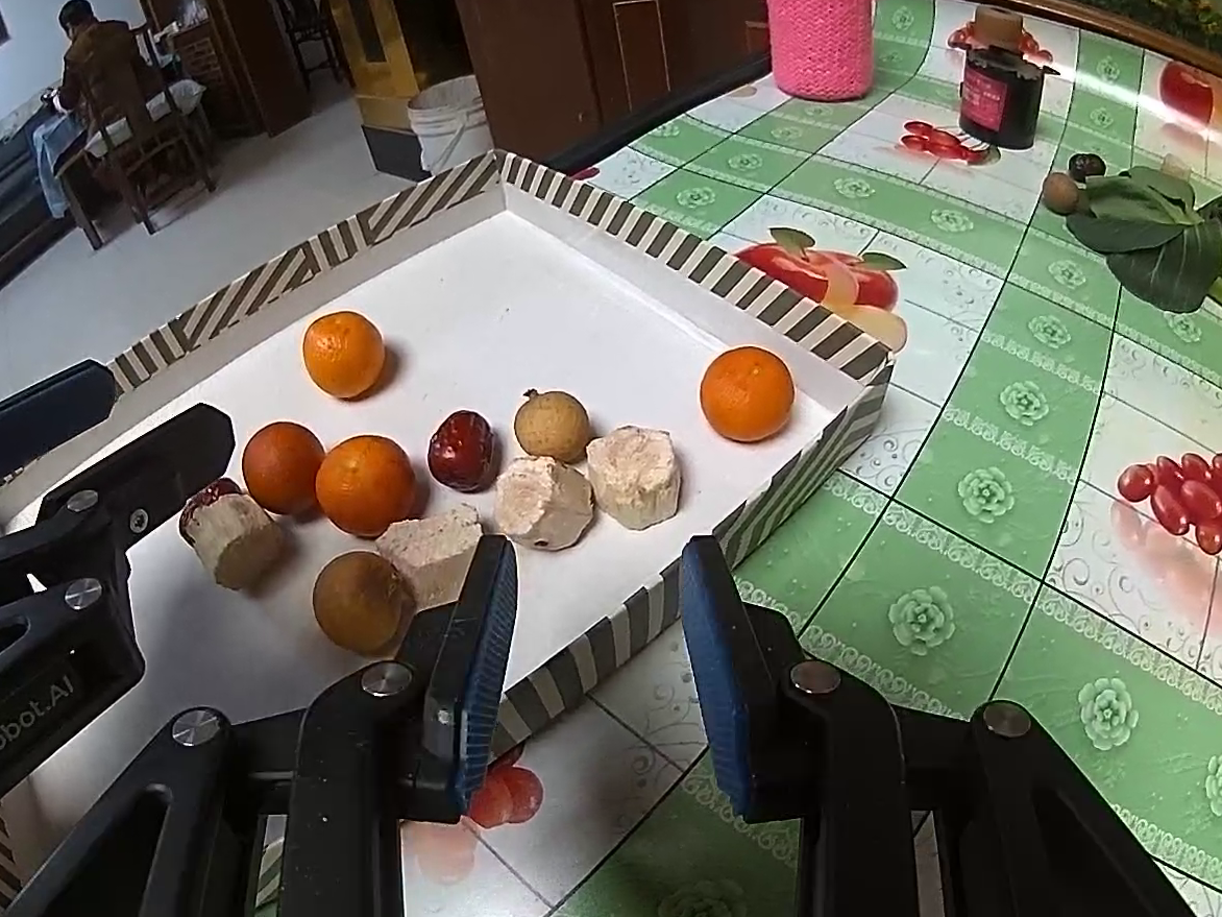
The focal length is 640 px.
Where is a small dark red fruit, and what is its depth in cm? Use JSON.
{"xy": [463, 451], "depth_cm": 20.2}
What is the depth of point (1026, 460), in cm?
18.6
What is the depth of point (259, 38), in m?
2.885
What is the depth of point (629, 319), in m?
0.260
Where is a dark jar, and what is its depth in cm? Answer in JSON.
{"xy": [1001, 88], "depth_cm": 31.6}
